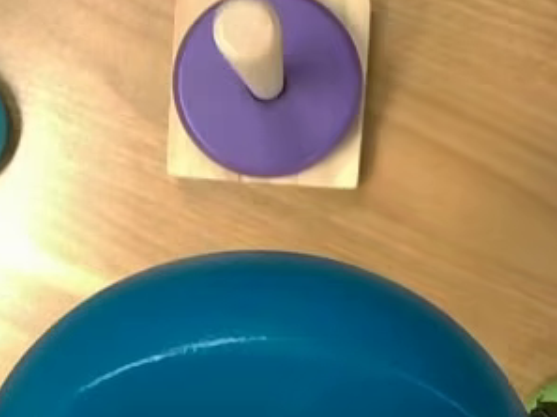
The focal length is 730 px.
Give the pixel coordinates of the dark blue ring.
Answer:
(248, 372)

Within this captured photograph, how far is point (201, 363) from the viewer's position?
0.072 meters

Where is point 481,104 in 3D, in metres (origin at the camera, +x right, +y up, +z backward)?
(0.092, 0.047, -0.331)

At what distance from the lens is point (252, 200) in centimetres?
33.7

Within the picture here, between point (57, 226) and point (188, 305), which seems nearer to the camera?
point (188, 305)

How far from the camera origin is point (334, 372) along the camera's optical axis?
2.87 inches

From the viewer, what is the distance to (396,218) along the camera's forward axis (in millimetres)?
338

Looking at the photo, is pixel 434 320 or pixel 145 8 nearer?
pixel 434 320

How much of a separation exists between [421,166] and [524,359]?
10.3cm

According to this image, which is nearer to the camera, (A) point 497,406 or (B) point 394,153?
(A) point 497,406

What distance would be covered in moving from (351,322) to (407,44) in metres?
0.270

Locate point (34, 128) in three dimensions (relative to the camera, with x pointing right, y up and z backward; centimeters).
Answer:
(-11.3, 3.7, -33.4)

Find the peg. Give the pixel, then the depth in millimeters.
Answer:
(252, 47), 170 millimeters

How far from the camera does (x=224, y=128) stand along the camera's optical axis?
0.967 feet

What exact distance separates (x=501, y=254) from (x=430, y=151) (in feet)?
0.191

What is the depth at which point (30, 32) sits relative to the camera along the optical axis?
329mm

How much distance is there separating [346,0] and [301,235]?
107mm

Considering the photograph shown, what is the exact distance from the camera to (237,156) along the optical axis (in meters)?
0.297

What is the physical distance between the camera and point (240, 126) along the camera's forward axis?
0.295 metres
